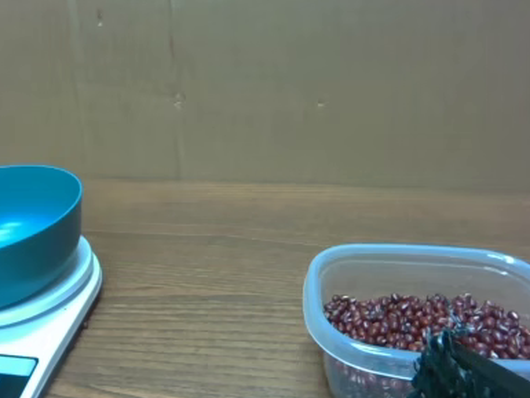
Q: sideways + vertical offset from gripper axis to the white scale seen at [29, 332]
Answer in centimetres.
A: left by 13.5 cm, down by 16.8 cm
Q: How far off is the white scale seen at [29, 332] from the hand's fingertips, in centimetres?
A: approximately 28.9 cm
